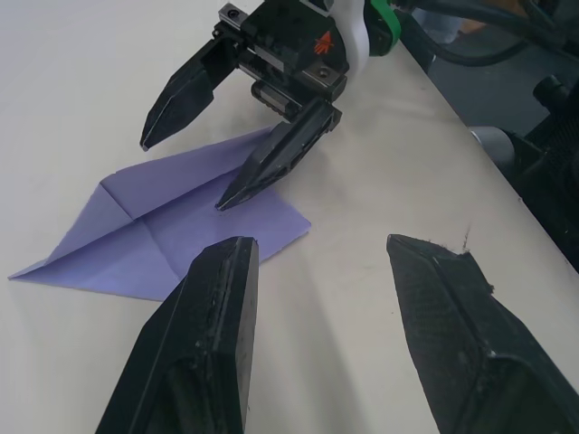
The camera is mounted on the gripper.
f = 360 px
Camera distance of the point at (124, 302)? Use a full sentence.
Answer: As far as I can tell, the point at (124, 302) is 17.9 cm from the camera.
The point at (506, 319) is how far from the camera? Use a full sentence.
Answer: The range from the camera to the point at (506, 319) is 6.0 cm.
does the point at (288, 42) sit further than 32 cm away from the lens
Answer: nope
